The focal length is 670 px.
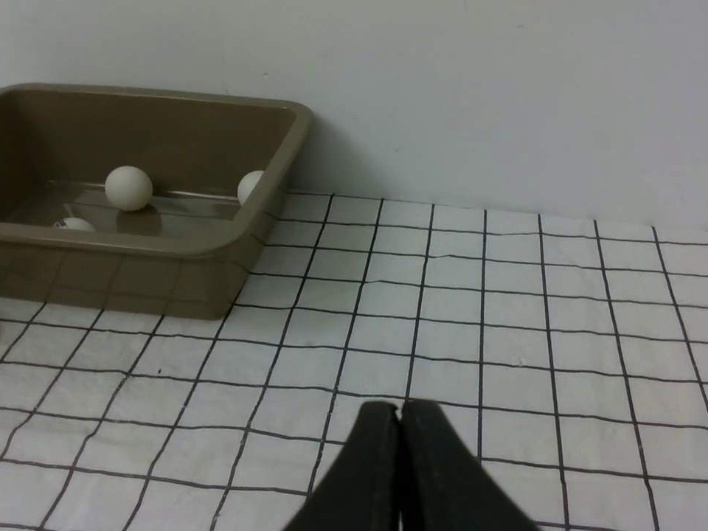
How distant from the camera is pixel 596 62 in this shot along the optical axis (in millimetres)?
515

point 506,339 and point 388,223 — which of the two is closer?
point 506,339

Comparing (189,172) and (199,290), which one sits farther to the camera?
(189,172)

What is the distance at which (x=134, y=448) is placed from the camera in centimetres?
41.4

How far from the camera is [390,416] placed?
10.6cm

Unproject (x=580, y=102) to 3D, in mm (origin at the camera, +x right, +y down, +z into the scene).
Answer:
(182, -131, 537)

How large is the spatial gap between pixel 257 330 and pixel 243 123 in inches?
7.93

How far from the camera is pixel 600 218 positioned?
596mm

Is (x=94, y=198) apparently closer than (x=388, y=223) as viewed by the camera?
No

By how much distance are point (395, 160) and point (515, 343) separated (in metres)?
0.217

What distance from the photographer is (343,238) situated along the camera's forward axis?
1.924 feet

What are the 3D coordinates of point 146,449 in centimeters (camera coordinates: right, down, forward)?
(-12.7, 11.3, 41.3)

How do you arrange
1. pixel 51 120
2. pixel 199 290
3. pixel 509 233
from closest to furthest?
1. pixel 199 290
2. pixel 509 233
3. pixel 51 120

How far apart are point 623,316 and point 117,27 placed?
0.483 metres

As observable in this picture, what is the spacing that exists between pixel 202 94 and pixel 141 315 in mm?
212

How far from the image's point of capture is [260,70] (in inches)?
23.07

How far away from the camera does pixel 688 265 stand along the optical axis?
54.1 cm

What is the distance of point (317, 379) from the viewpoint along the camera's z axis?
0.454m

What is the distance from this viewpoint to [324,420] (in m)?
0.425

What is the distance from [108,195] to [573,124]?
0.407 metres

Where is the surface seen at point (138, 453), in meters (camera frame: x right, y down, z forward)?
(-0.131, 0.114, 0.410)

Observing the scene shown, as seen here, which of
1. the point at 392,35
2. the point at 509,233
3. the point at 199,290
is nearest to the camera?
the point at 199,290

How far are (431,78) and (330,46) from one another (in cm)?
8.8
